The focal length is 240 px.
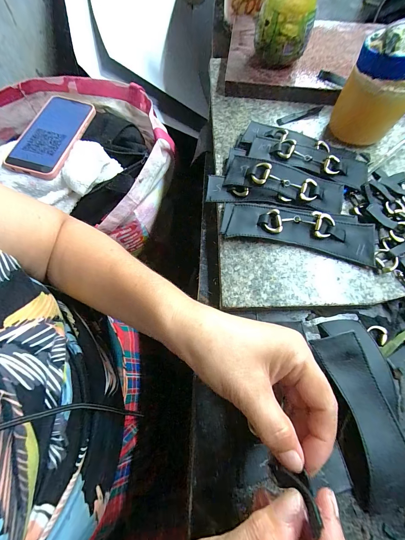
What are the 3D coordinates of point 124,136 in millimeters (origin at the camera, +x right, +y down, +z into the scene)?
(-131, -224, 409)

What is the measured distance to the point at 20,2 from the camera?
0.642 meters

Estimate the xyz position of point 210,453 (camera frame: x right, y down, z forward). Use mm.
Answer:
(7, 154, 204)

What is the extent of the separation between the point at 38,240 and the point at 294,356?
0.248 metres

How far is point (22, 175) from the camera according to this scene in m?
0.363

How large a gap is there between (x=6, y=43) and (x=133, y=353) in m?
0.784

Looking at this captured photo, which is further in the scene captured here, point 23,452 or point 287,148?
point 287,148

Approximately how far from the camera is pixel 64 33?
71.0 cm

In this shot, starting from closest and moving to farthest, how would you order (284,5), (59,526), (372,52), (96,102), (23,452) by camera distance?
(23,452) → (59,526) → (372,52) → (284,5) → (96,102)

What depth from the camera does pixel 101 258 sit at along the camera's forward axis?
0.237 metres

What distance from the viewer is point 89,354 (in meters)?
0.266

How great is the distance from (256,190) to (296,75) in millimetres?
204

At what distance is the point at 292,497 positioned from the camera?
0.134m

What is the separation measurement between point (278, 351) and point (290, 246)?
0.455 feet

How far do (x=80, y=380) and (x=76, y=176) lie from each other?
278mm

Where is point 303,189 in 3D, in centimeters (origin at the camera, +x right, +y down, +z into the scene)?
(11.2, -9.0, 27.0)

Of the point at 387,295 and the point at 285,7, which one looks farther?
the point at 285,7

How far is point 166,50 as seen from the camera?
0.950m

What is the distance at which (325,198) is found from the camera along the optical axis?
27.1 cm

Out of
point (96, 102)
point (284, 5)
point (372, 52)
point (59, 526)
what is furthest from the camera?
point (96, 102)

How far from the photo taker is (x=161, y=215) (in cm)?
48.6

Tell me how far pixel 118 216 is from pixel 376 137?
1.212 ft

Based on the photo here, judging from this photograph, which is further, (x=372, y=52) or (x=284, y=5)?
(x=284, y=5)
